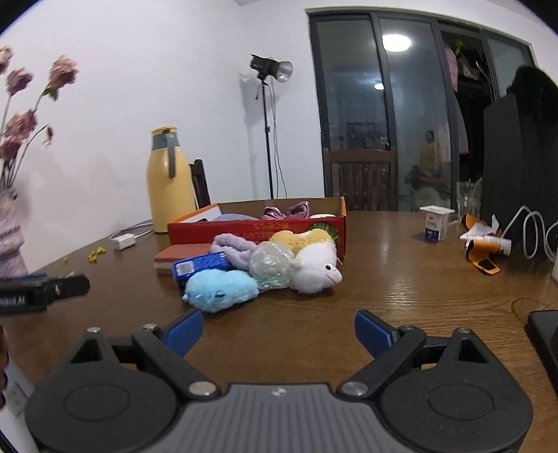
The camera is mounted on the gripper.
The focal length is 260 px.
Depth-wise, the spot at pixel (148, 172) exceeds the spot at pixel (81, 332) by 423 millimetres.
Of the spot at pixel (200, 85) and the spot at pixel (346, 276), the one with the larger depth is the spot at pixel (200, 85).
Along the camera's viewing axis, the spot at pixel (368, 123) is 1907 millimetres out.
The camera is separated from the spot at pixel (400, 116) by 1806 millimetres.
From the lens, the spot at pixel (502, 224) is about 420 millimetres away.
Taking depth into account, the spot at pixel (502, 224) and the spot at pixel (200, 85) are 1645 millimetres apart.
